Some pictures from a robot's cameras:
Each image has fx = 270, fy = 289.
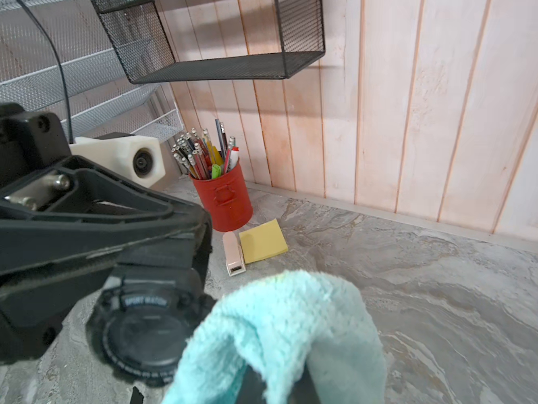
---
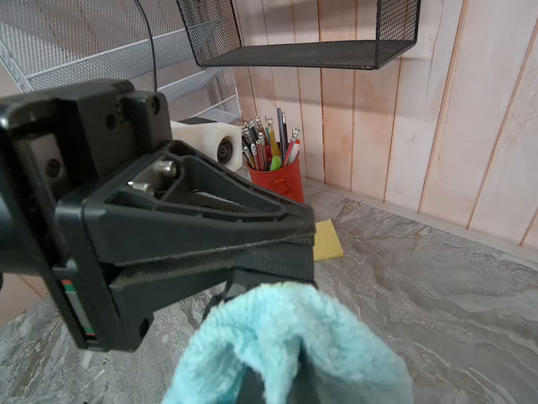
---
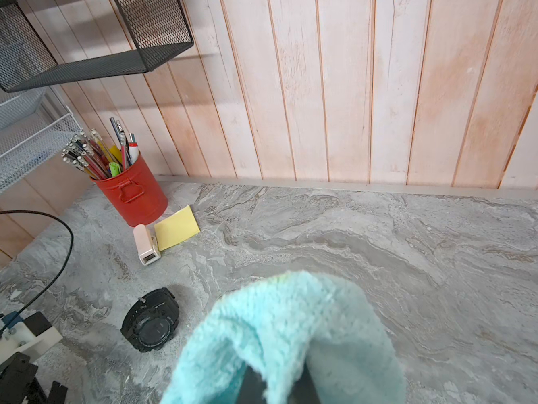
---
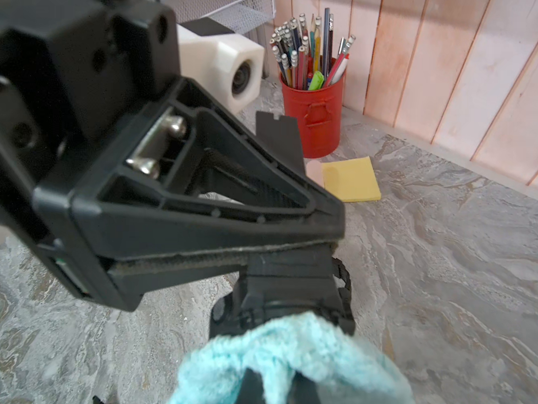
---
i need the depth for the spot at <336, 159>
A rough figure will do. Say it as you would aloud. Four hundred fifty-one millimetres
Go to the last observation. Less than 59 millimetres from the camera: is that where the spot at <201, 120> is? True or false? False
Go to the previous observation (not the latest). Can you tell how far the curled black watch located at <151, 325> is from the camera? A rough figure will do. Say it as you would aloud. Three hundred forty-eight millimetres
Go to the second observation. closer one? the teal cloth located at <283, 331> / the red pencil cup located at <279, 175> The teal cloth
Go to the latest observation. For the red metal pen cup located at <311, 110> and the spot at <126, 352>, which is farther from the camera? The red metal pen cup located at <311, 110>
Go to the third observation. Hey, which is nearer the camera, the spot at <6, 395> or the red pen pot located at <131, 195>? The spot at <6, 395>
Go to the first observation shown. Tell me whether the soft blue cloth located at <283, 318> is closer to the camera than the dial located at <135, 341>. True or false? True
